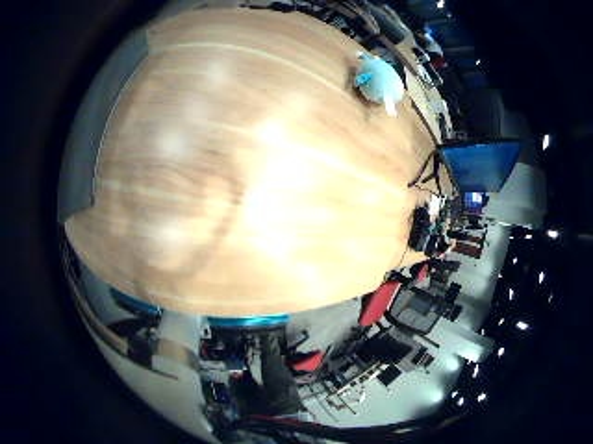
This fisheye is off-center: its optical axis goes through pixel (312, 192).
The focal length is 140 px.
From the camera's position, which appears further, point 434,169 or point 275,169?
point 434,169

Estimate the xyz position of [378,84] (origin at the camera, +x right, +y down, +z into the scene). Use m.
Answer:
(0.135, -0.236, 0.202)

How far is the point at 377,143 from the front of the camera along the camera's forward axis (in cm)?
30.1

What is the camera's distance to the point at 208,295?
0.545ft

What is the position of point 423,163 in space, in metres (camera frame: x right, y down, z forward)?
(0.555, -0.193, 0.551)

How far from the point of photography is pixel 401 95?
22.3 cm

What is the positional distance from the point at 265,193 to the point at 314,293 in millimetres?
229

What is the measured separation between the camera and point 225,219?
174mm

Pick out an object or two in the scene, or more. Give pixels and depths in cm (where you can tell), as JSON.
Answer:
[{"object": "wooden table", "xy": [260, 167], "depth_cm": 18.9}, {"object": "small light blue toy", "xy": [380, 78]}, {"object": "stand", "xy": [425, 171], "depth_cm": 57.3}]

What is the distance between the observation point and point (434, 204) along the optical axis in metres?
0.689

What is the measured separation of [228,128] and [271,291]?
10.74 inches

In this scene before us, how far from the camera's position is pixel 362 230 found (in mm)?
306

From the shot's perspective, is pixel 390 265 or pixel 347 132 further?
pixel 390 265

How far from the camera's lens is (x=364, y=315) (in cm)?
89.8

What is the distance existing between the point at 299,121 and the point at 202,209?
19.8 centimetres

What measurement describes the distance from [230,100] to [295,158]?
0.134m

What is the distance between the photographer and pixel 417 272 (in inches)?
56.94

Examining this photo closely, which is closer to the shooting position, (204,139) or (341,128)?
(204,139)
